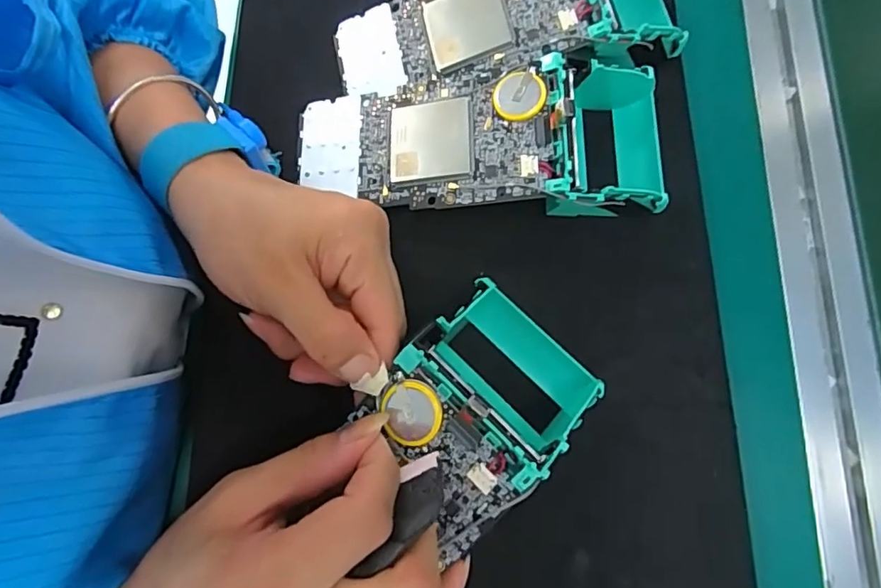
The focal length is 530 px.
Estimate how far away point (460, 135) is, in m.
0.24
